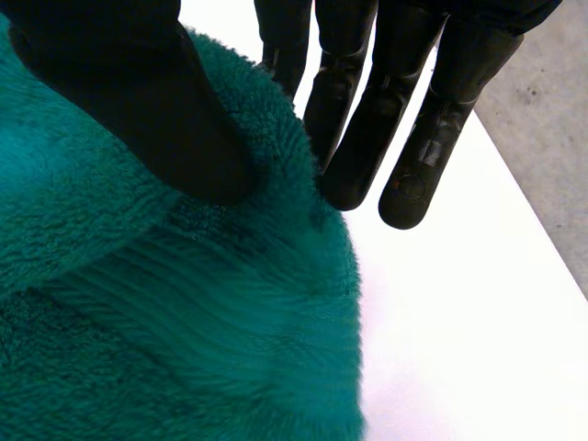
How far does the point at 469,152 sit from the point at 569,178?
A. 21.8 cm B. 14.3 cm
B

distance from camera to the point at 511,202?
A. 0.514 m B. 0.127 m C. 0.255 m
A

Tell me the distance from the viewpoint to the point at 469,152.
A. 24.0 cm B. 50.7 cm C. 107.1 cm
B

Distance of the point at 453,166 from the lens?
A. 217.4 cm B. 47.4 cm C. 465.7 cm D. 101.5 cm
B

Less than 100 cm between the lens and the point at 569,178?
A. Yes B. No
A

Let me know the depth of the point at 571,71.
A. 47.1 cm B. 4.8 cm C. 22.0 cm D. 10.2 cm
A

